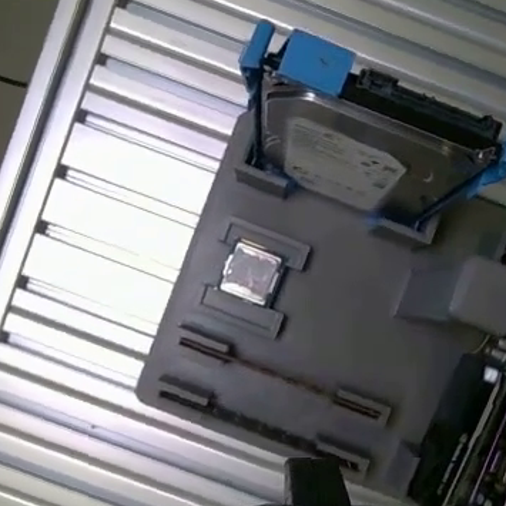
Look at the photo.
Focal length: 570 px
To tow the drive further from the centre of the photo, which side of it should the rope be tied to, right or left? right
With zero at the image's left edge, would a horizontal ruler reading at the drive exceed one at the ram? yes
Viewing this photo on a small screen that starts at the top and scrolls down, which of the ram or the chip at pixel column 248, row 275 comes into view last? the ram
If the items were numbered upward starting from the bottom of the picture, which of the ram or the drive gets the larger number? the drive
